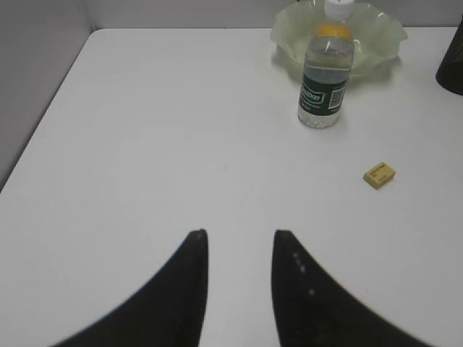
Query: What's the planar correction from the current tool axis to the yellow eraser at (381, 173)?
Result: 17.7 centimeters right and 9.6 centimeters down
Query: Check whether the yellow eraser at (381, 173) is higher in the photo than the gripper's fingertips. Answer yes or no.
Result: yes
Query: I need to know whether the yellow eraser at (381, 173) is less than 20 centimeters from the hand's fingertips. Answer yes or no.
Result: no
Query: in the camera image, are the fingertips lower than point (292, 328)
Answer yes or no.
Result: no
